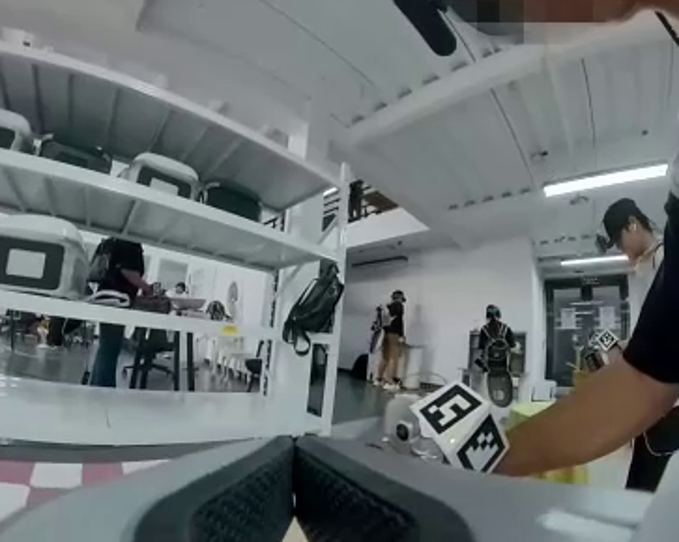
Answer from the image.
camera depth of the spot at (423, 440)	25.1 centimeters
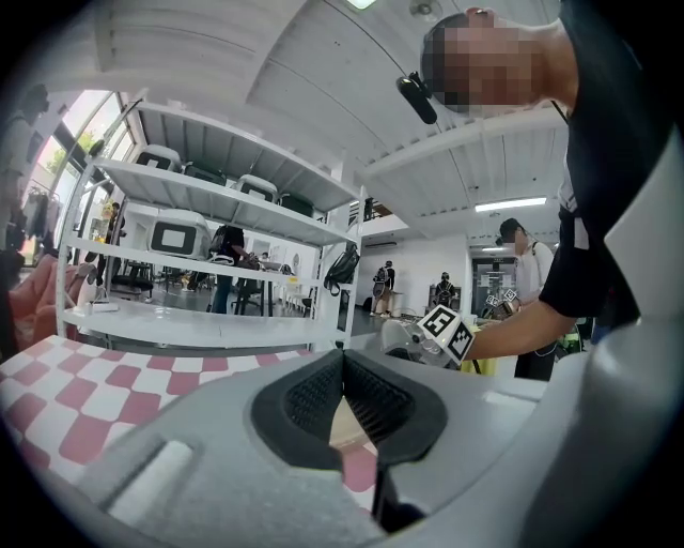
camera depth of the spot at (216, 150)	86.4 centimeters
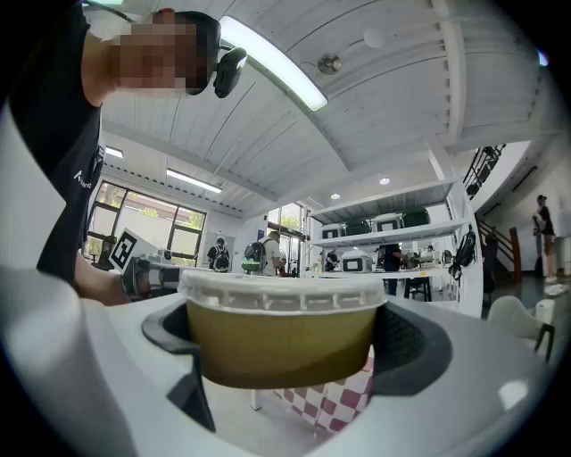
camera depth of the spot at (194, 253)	345.8 centimeters
